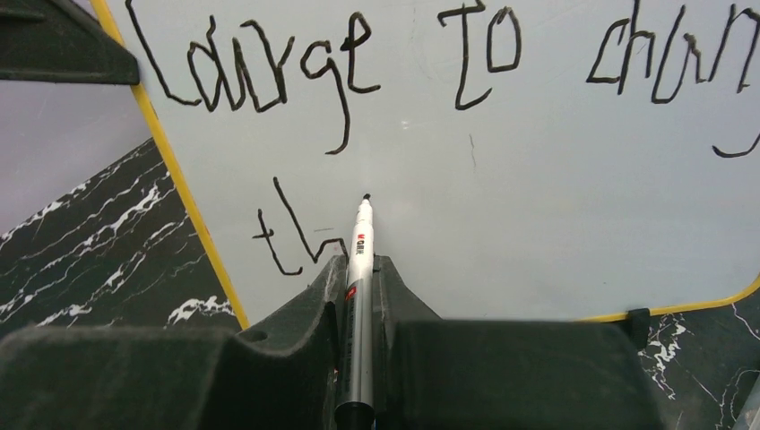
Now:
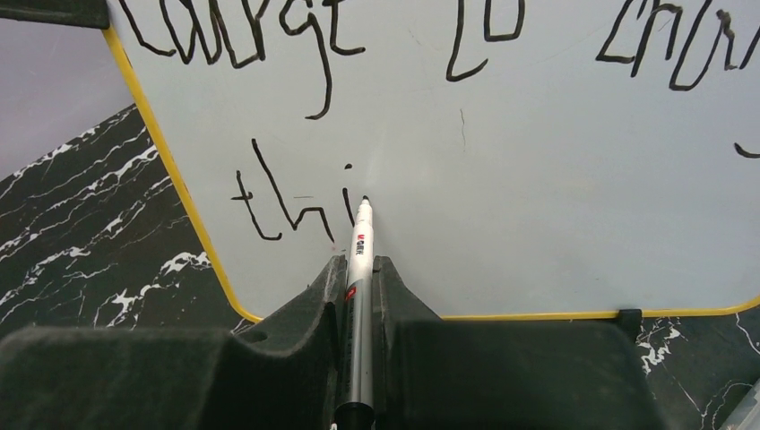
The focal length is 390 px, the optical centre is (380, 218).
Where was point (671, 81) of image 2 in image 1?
[652, 96]
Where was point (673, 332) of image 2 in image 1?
[679, 328]
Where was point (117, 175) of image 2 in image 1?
[113, 228]
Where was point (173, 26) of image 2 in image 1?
[199, 78]
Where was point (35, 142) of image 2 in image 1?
[24, 203]
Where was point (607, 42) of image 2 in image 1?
[594, 66]
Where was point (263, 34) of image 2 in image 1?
[284, 79]
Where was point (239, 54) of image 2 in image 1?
[262, 99]
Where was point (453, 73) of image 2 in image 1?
[461, 102]
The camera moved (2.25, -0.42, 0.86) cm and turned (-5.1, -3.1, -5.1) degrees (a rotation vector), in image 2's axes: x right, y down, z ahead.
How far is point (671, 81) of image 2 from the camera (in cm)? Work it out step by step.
Match in image 1: (652, 96)
Lens distortion: small
Without the rotation = (652, 96) rotated by (5.1, 3.1, 5.1) degrees = (706, 78)
Parallax in x = 706 - 671 = 35 px
Pixels from centre = 706 - 380 = 326 px
Depth = (focal length * move right - pixels from centre * move ahead) / parallax = (390 * 2.25 - 326 * 0.86) / 35 = (877.5 - 280.36) / 35 = 597.14 / 35 = 17.1 cm
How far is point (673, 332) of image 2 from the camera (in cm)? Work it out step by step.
Match in image 1: (679, 328)
Lens distortion: small
Without the rotation = (679, 328) rotated by (5.1, 3.1, 5.1) degrees = (696, 323)
Parallax in x = 696 - 673 = 23 px
Pixels from centre = 696 - 380 = 316 px
Depth = (focal length * move right - pixels from centre * move ahead) / parallax = (390 * 2.25 - 316 * 0.86) / 23 = (877.5 - 271.76) / 23 = 605.74 / 23 = 26.3 cm
